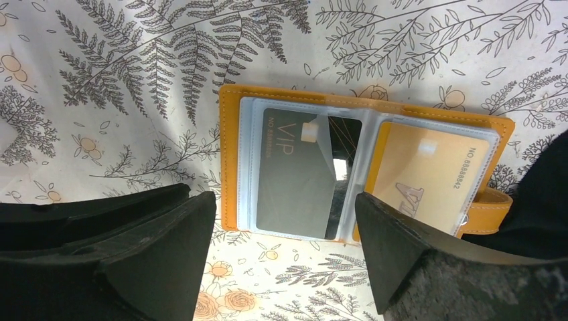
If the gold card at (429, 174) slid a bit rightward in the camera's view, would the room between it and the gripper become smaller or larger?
larger

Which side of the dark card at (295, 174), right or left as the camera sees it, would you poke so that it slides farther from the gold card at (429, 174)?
right

